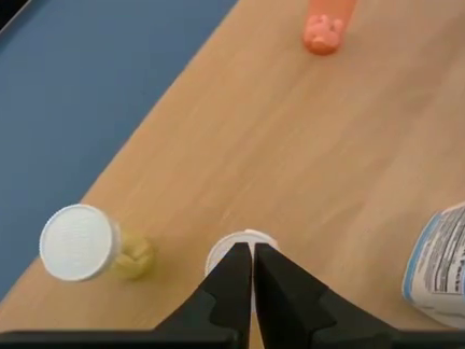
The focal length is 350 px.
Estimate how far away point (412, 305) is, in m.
0.16
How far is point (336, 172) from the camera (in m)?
0.18
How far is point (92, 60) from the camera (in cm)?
25.8
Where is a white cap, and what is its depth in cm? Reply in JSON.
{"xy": [80, 235], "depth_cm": 11.8}
